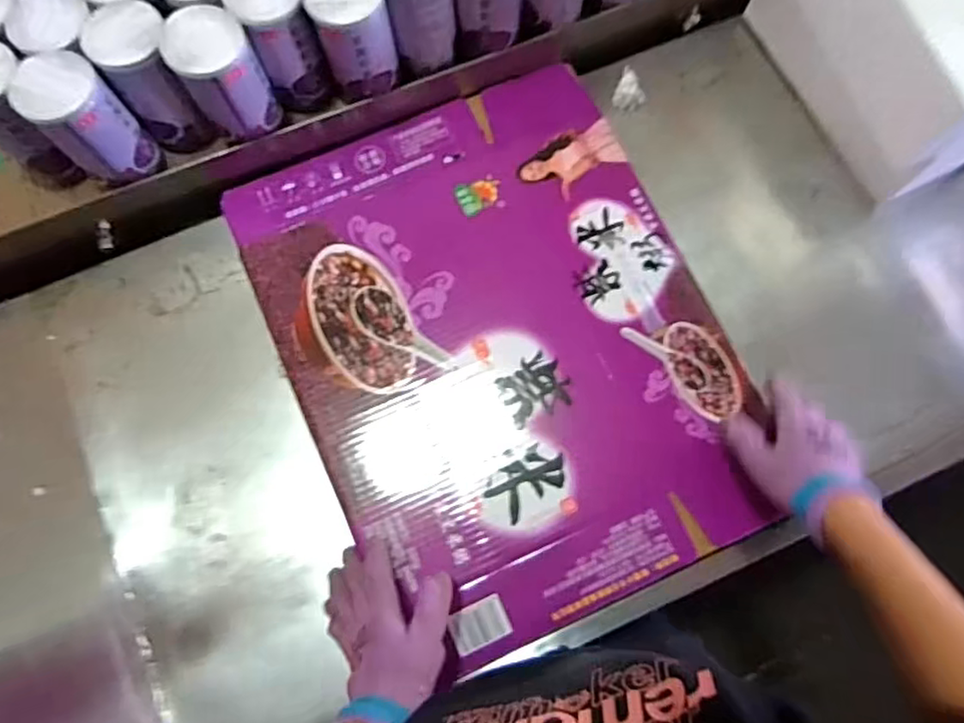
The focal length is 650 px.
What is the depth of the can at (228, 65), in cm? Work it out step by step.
Edges: (184, 7), (251, 139)
True span ≈ 12.9 cm
Span in pixels = sqrt((251 - 184)^2 + (139 - 7)^2) = 148 px
Distance = focal length * true span / span in pixels = 650 * 12.9 / 148 = 56.7 cm
